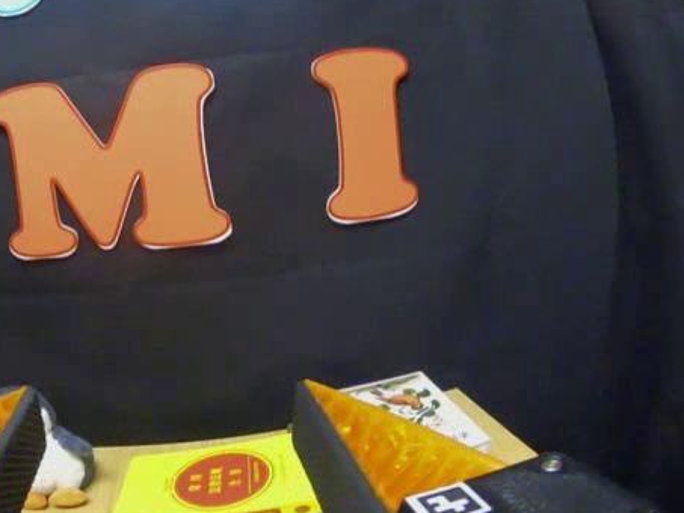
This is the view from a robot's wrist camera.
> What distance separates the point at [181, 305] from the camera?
Close to 76.5 centimetres.
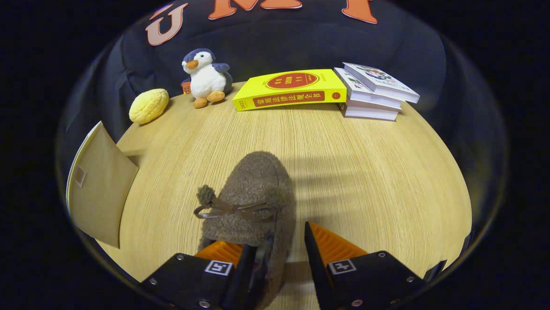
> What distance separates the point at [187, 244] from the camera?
Close to 16.7 centimetres.
